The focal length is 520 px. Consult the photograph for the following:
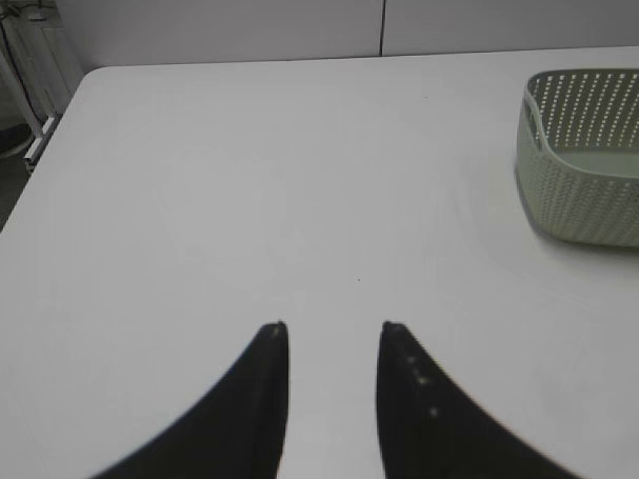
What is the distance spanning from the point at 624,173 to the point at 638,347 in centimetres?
19.5

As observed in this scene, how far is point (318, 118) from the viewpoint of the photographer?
568 millimetres

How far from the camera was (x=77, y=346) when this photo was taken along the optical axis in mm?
378

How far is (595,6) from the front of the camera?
645mm

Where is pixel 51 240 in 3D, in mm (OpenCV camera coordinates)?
(-231, 1, 449)

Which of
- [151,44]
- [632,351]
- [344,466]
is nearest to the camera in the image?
[344,466]

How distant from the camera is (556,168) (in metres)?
0.39

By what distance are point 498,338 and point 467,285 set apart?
0.05m

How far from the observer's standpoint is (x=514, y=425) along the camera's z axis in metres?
0.34

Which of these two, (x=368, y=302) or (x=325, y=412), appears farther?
(x=368, y=302)

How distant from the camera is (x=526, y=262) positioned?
0.43 m

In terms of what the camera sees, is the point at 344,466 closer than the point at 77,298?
Yes

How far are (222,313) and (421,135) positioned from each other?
0.29 metres

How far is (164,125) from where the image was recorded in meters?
0.56

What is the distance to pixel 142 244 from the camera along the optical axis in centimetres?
44.4

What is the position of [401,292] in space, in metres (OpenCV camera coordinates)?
(0.064, 0.041, 0.407)

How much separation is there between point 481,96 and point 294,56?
0.24 m

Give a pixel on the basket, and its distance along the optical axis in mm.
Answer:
(583, 187), 380 mm
